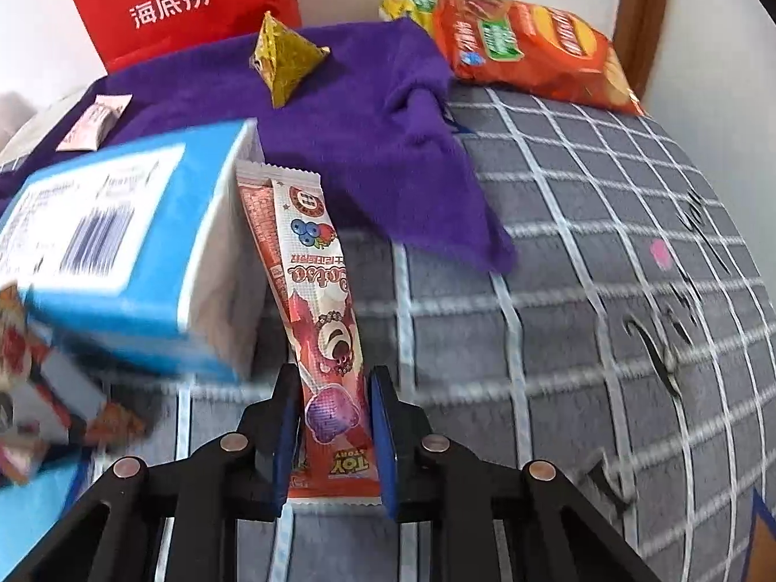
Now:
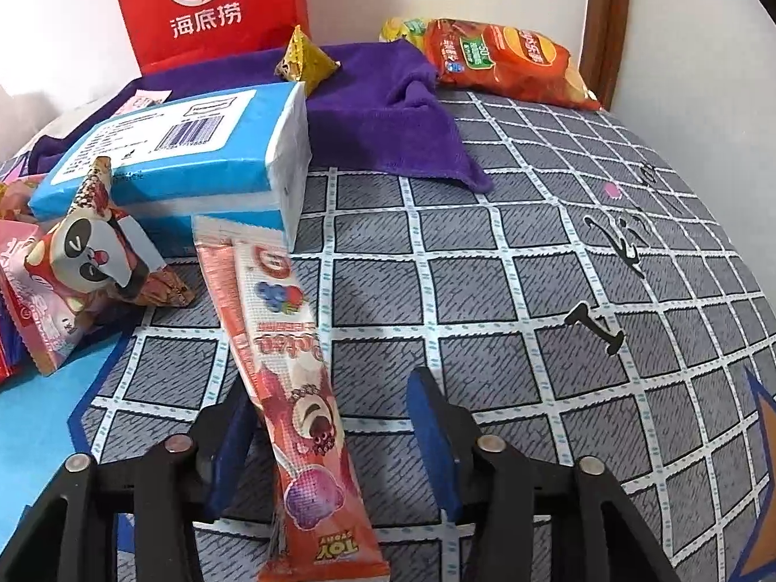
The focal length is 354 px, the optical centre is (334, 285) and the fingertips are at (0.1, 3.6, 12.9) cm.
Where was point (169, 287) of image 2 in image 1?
[113, 428]
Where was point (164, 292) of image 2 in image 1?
[111, 431]
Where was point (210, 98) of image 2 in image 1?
[131, 158]
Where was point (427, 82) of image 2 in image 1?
[436, 90]
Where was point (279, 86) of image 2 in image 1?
[223, 129]
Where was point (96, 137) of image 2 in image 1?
[17, 214]
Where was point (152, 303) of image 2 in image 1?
[102, 439]
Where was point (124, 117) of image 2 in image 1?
[45, 179]
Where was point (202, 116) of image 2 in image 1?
[112, 204]
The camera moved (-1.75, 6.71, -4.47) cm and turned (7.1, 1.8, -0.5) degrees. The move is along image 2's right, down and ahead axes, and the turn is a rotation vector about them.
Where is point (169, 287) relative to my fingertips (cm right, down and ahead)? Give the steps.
In image 1: (113, 428)
Lens distortion: too large to triangulate
Depth by eye ≈ 14.4 cm
Right of the camera ≈ -7.3 cm
Down from the camera ≈ 0.1 cm
Offset = (right, down, depth) - fingertips = (-7.3, 0.1, 14.4) - (0.1, 3.6, 12.9) = (-7.4, -3.5, 1.5) cm
Would closing now pinch that exact spot? no
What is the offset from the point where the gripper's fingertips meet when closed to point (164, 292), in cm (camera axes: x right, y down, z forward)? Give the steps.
In image 1: (111, 431)
Lens distortion: too large to triangulate
Depth by eye ≈ 14.2 cm
Right of the camera ≈ -7.4 cm
Down from the camera ≈ 0.3 cm
Offset = (right, down, depth) - fingertips = (-7.4, 0.3, 14.2) - (0.1, 3.6, 12.9) = (-7.5, -3.3, 1.3) cm
Would closing now pinch that exact spot? no
